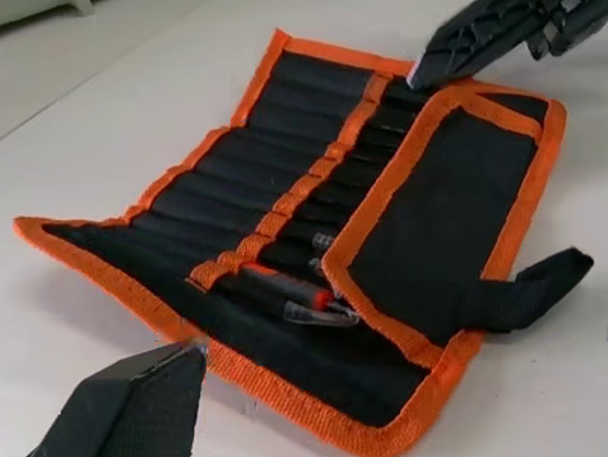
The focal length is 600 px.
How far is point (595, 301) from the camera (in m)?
0.21
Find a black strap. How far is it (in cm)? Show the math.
Position in the image: (498, 307)
Endpoints: (460, 319), (586, 274)
Span in the image = sqrt((586 - 460)^2 + (319 - 274)^2) = 134 px
Actual span ≈ 4.9 cm
Depth = focal length * actual span / span in the image = 600 * 4.9 / 134 = 21.9 cm
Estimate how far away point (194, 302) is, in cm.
21.1
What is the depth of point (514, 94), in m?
0.28
